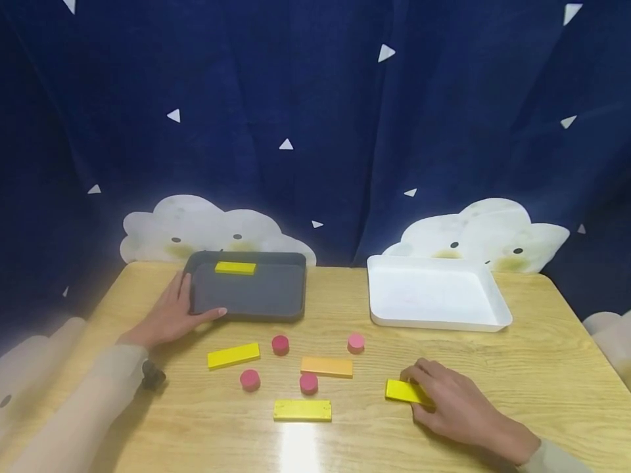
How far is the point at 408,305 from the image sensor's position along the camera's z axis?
0.650 metres

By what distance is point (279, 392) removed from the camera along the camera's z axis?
521 mm

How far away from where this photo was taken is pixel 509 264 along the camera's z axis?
0.703m

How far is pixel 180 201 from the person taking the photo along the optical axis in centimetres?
60.0

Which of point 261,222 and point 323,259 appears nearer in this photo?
point 261,222

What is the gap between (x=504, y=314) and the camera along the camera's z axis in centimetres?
61.4

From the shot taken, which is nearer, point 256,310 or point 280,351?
point 280,351

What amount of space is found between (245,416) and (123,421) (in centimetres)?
18.9

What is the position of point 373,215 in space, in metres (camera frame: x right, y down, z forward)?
(0.115, -0.045, 0.622)

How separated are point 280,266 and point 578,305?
640mm

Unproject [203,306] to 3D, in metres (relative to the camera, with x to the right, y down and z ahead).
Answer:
(-0.235, 0.164, 0.661)

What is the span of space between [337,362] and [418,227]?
34.5 cm

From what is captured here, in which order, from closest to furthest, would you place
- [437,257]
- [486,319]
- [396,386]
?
[396,386] < [486,319] < [437,257]

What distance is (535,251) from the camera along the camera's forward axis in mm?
664

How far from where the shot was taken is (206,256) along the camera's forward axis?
73.7 cm

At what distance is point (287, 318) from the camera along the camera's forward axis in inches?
25.00

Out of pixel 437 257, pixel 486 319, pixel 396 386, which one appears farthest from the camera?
pixel 437 257

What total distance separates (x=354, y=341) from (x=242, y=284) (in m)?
0.283

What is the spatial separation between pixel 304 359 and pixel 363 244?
0.918 ft

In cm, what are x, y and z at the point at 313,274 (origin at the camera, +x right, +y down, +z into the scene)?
(-0.5, 10.0, 73.1)

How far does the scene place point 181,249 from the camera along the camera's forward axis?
0.719m

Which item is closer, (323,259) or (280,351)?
(280,351)

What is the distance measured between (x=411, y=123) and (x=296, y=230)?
12.69 inches
